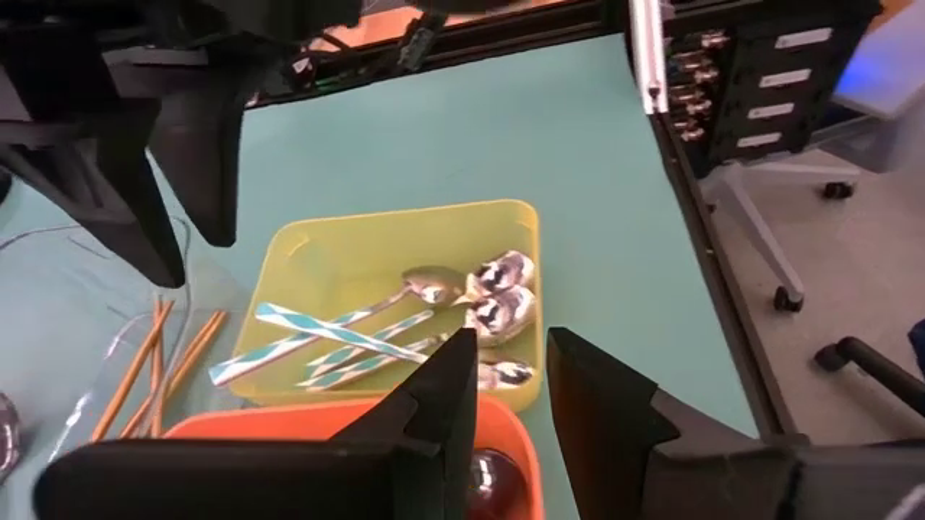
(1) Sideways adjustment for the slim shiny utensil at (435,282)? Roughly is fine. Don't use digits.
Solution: left three centimetres
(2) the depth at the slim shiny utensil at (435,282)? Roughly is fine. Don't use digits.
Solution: thirty-three centimetres
